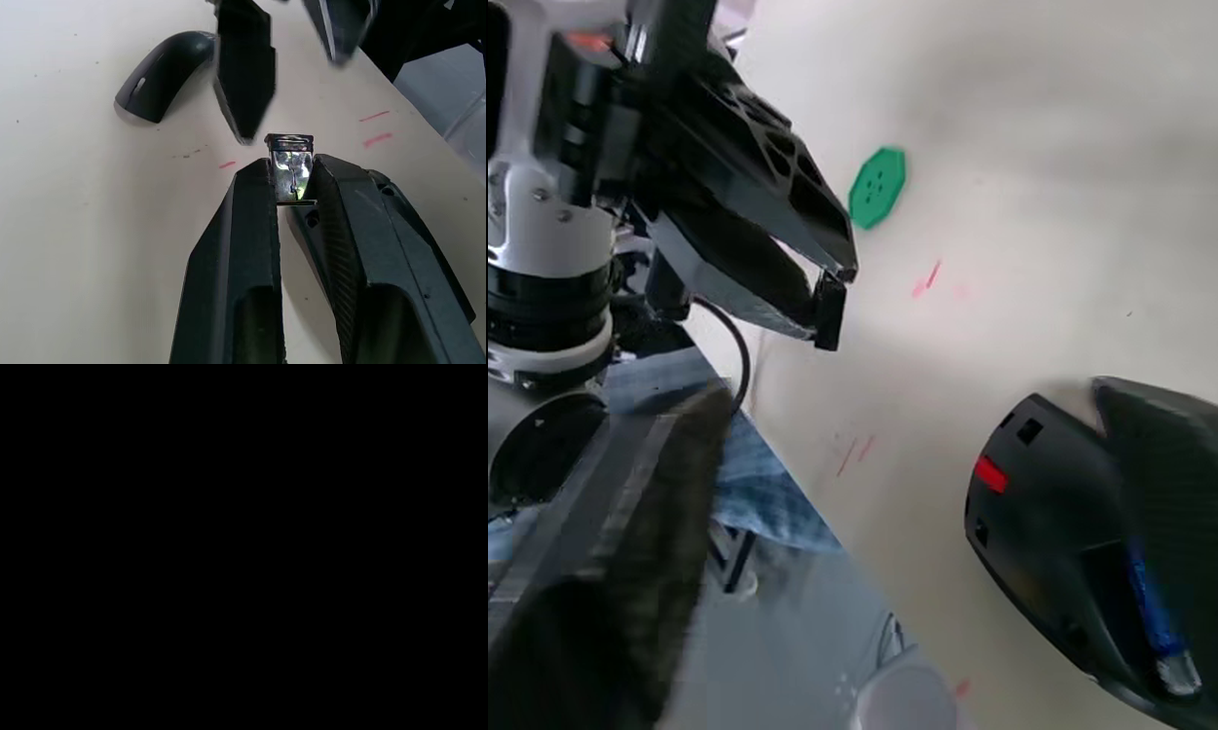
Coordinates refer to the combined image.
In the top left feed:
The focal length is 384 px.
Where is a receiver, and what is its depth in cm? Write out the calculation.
Location: (288, 158)
Endpoints: (288, 134), (288, 202)
Apparent size = 202 − 134 = 68 px
Real size ≈ 1.9 cm
Depth = focal length × real size / apparent size = 384 × 1.9 / 68 = 10.7 cm
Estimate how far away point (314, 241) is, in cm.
18.0
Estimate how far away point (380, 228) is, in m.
0.07
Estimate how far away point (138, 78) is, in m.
0.31
